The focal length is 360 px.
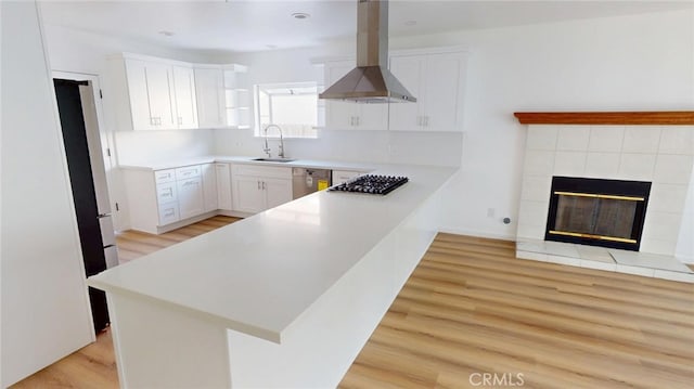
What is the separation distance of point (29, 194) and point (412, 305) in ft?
8.67

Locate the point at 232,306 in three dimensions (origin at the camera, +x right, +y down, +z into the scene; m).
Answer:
(-0.35, 0.34, 1.08)

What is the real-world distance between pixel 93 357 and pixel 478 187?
4063mm

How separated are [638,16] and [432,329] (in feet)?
12.0

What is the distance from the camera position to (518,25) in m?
3.90

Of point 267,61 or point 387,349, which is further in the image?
point 267,61

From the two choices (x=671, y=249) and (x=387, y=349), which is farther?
(x=671, y=249)

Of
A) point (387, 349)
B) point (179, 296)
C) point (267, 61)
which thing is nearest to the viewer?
point (179, 296)

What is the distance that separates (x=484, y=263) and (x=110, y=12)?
436cm

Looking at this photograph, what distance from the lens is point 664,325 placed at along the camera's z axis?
2623mm

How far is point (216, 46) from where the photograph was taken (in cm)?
492

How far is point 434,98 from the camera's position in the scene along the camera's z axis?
414cm

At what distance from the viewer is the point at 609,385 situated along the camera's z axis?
204 centimetres

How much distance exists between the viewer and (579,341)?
2.42 metres

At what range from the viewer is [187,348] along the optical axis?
1.17 metres

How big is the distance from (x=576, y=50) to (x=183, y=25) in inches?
164

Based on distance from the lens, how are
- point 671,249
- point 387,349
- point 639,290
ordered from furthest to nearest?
point 671,249 → point 639,290 → point 387,349

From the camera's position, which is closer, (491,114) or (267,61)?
(491,114)

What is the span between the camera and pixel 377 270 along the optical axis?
228 cm

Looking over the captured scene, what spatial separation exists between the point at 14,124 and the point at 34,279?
0.88 m

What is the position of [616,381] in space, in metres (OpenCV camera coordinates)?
(1.56, 1.08, 2.06)

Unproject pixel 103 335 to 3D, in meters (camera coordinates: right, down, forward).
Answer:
(-1.70, 0.99, 2.50)

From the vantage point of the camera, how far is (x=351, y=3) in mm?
3016
